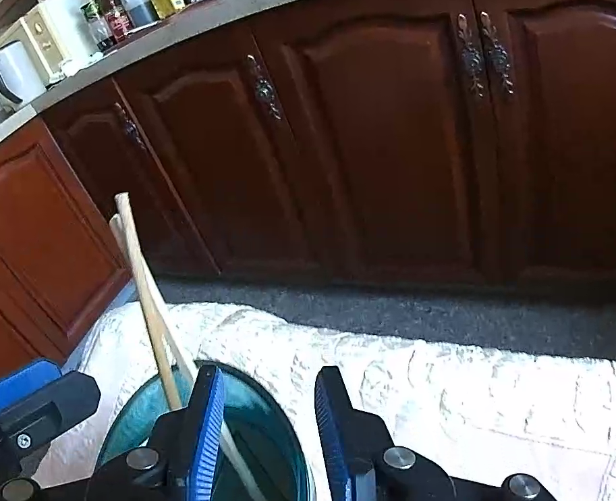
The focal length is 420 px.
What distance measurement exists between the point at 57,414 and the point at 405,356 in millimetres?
206

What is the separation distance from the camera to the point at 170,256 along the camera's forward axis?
1.283 metres

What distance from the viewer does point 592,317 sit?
0.808 metres

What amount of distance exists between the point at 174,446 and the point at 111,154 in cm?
113.4

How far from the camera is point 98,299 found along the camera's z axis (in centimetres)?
127.0

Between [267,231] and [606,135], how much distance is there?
802mm

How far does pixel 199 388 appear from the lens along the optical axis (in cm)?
10.2

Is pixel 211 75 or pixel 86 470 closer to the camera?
pixel 86 470

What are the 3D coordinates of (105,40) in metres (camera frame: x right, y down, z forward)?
(-0.613, -0.675, 1.080)

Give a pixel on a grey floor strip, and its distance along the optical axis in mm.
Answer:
(494, 314), 926 mm

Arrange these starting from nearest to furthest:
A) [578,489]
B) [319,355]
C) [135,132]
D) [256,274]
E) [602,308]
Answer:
[578,489], [319,355], [602,308], [135,132], [256,274]

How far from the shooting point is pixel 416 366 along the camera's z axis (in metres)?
0.250

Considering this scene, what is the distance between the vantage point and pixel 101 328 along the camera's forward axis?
405mm

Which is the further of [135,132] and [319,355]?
[135,132]

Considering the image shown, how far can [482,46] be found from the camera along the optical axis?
0.572 meters

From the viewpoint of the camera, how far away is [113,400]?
0.325 meters

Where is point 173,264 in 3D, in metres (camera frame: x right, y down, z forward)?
(-0.439, 0.043, 1.311)

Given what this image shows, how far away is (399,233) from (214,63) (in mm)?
530
